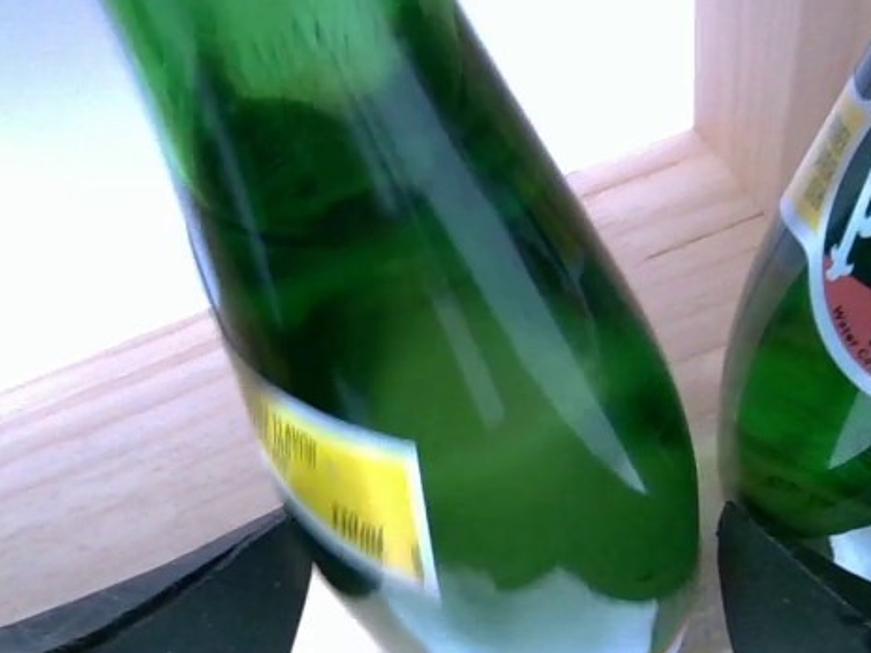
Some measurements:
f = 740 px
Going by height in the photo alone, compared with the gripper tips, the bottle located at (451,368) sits higher.
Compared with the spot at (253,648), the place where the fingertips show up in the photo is higher.
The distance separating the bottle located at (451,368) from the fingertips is 0.07 meters.
